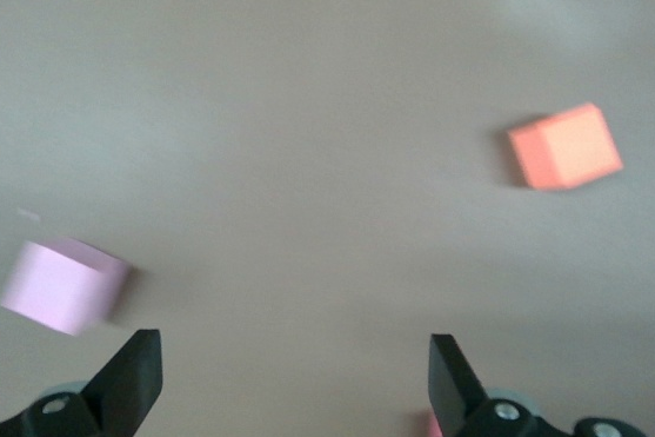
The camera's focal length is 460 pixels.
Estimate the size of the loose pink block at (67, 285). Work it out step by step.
Physical size ~ 11.0 cm
Endpoints: (16, 262), (114, 306)
Size in pixels = sqrt((114 - 16)**2 + (306 - 262)**2) = 107 px
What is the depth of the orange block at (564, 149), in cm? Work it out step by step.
Physical size ~ 7.1 cm
Endpoints: (553, 115), (577, 187)
Size in pixels = sqrt((577 - 553)**2 + (187 - 115)**2) = 76 px
Depth = focal length * physical size / size in pixels = 460 * 7.1 / 76 = 43.0 cm
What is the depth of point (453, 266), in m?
0.473
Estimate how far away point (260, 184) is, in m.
0.470
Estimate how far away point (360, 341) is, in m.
0.468
